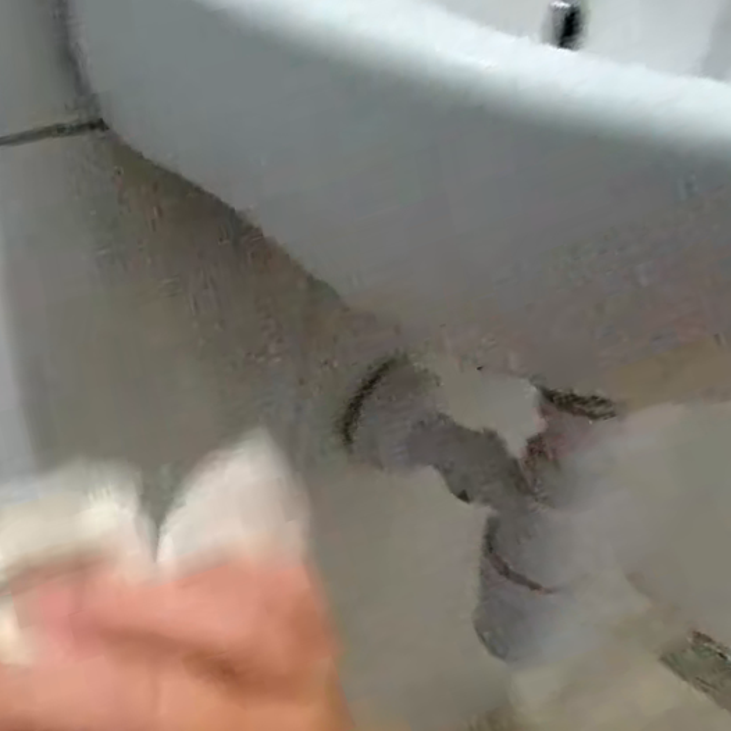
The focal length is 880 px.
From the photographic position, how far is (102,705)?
163 mm

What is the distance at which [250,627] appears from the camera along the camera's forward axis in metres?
0.185

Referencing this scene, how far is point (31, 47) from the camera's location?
274 mm

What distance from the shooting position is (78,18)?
27.7 centimetres

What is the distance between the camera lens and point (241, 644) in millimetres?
181

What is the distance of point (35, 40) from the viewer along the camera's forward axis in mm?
274

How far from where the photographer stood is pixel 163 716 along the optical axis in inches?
6.58
